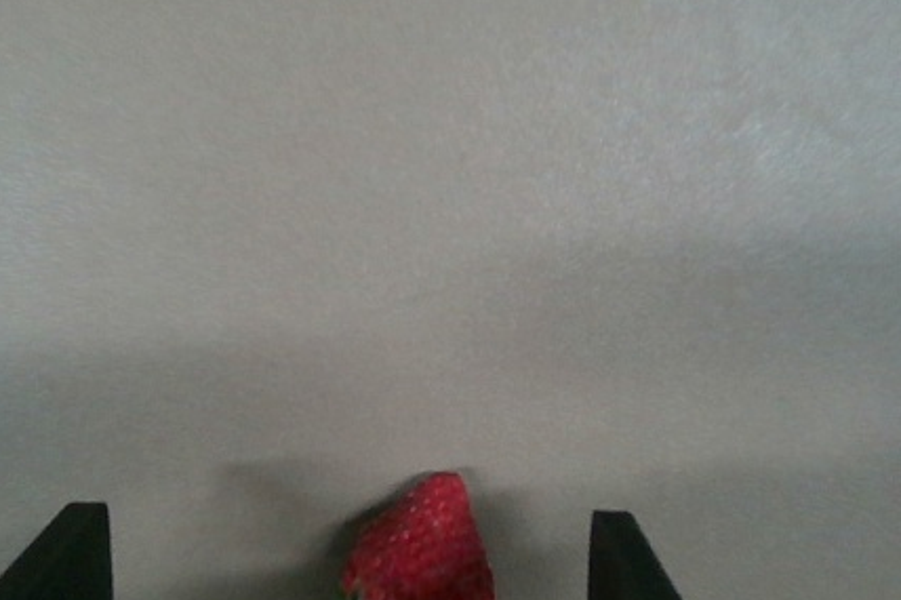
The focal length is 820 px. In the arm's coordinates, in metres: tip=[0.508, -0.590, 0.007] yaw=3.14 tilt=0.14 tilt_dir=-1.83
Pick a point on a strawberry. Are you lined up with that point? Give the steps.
Strawberry: at (417, 571)
Where the gripper would land: (351, 557)
Gap right in the picture ≈ 0.013 m
Gap up in the picture ≈ -0.001 m
Picture right, in the arm's axes = (cos(yaw), sin(yaw)) = (cos(3.14), sin(3.14)) = (-1.000, 0.002)
Picture up, in the arm's axes = (-sin(yaw), cos(yaw)) = (-0.002, -1.000)
Move = gap right * picture right + gap up * picture up = 0.013 * (-1.000, 0.002) + (-0.001) * (-0.002, -1.000) = (-0.013, 0.001) m
Target = tip + move = (0.508, -0.590) + (-0.013, 0.001) = (0.495, -0.589) m
Length of the move = sqrt((-0.013)^2 + 0.001^2) = 0.013 m
Lined up (within 0.02 m)? 0.013 < 0.02, so yes
